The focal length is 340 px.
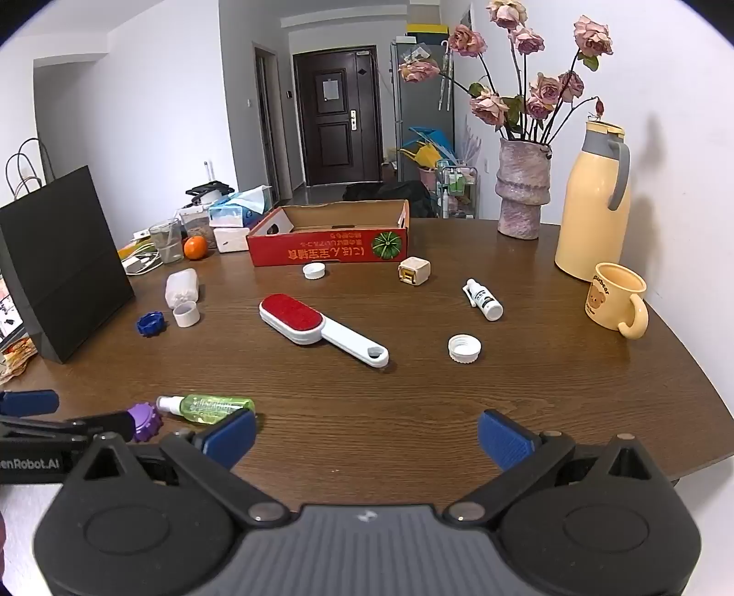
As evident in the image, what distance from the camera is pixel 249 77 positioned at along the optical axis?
2.635 m

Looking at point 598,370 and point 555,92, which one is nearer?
point 598,370

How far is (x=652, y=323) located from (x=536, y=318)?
0.813ft

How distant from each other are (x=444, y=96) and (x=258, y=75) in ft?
7.147

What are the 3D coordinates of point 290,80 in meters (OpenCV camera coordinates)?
(-1.106, -3.547, 3.767)

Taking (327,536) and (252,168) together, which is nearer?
(327,536)

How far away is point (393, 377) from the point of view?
404 mm

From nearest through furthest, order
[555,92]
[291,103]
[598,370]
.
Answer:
[598,370], [555,92], [291,103]

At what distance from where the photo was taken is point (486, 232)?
31.08 inches

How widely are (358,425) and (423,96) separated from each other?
3.243 m

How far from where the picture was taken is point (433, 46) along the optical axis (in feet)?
7.421

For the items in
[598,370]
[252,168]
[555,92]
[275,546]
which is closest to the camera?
[275,546]

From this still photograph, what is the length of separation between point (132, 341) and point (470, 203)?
222.2cm

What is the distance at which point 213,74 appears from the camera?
2089 millimetres

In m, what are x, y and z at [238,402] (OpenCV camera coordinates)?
(-0.139, 0.076, 0.340)

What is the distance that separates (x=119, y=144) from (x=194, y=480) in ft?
12.842

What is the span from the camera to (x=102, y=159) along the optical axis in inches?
96.16

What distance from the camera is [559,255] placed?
611 mm

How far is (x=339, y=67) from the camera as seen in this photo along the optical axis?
12.228 ft

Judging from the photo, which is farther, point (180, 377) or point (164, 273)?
point (164, 273)

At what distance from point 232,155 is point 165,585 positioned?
3.239m

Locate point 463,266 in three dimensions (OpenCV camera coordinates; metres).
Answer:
(0.183, -0.126, 0.636)

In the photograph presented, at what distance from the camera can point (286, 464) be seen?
311 millimetres
